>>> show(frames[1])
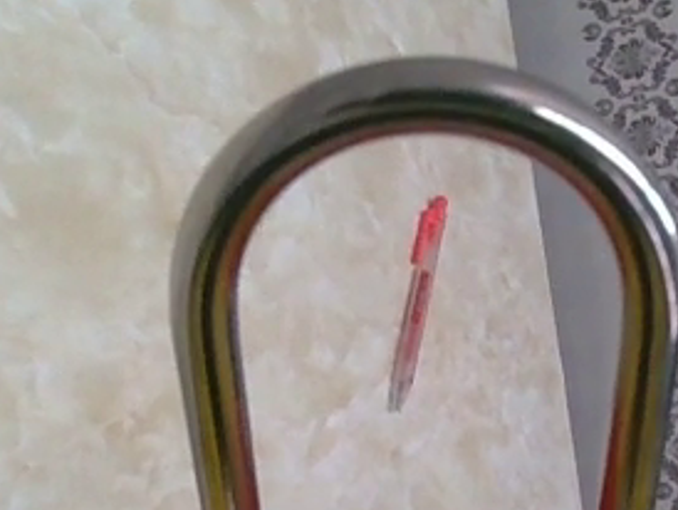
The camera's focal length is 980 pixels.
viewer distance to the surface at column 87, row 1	38 centimeters.
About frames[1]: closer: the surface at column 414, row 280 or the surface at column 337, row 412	The surface at column 337, row 412.
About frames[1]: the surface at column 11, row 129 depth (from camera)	33 centimeters.
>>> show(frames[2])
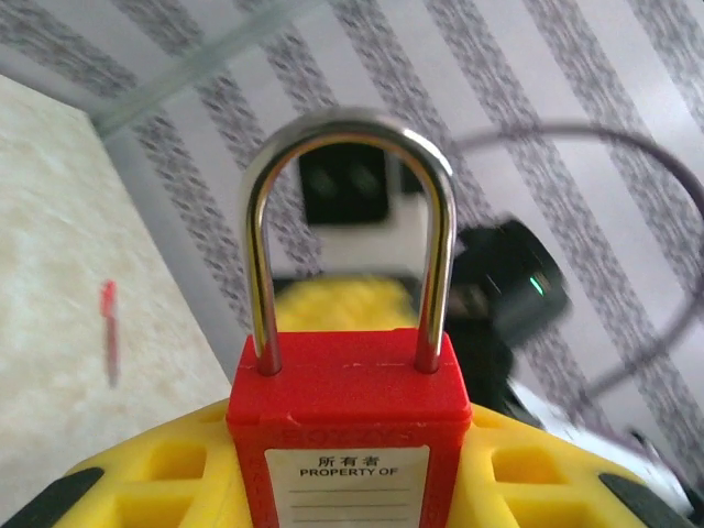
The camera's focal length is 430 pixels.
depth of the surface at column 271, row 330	7 centimeters.
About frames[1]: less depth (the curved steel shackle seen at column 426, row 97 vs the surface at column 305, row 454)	The curved steel shackle seen at column 426, row 97.
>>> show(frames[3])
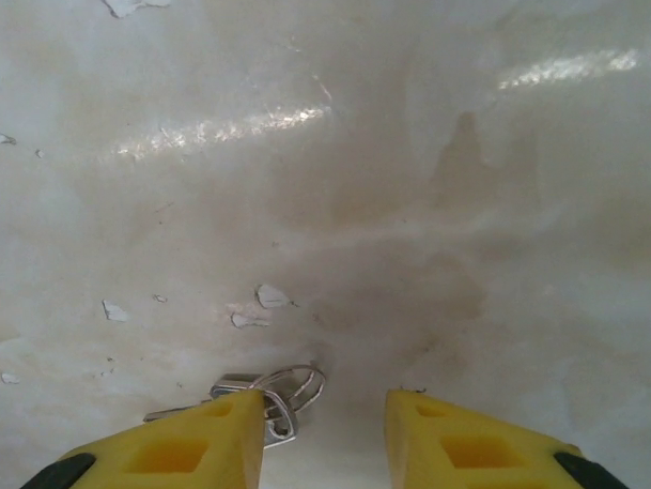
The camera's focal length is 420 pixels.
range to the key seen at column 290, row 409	12 centimeters.
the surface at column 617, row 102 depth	8 centimeters.
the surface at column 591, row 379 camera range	10 centimeters.
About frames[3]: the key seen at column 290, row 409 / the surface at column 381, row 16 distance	10 centimeters.
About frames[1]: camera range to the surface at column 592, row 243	75 centimeters.
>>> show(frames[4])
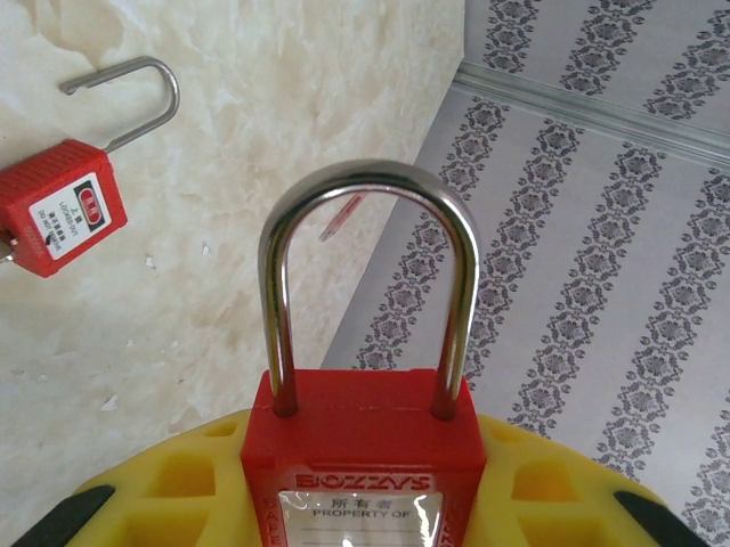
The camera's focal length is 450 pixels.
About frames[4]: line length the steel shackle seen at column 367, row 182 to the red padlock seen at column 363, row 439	4 centimeters.
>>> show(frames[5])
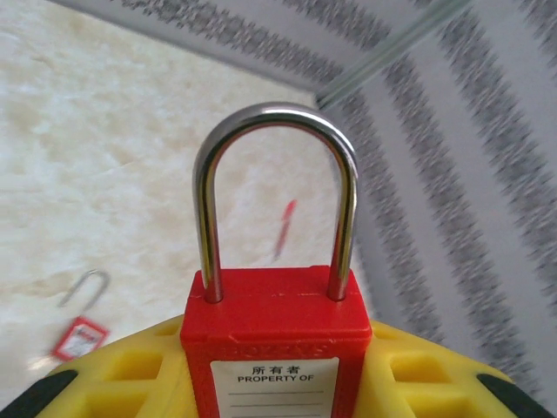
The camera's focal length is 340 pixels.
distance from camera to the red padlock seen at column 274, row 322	7 centimeters.
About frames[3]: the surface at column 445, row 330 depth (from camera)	10 centimeters.
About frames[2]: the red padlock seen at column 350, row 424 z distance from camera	6 centimeters.
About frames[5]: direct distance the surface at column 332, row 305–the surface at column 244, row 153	61 centimeters.
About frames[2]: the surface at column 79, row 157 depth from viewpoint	62 centimeters.
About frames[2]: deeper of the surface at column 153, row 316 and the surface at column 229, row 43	The surface at column 229, row 43.
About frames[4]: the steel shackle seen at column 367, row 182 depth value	6 centimeters.
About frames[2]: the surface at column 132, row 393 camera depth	47 centimeters.
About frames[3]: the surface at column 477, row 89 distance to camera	8 centimeters.
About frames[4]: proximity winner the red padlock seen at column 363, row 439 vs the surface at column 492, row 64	The red padlock seen at column 363, row 439.
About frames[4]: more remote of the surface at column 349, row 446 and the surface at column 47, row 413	The surface at column 47, row 413.
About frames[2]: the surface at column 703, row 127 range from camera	67 centimeters.
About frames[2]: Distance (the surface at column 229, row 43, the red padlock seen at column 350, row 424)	79 centimeters.
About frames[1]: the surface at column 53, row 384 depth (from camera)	32 centimeters.
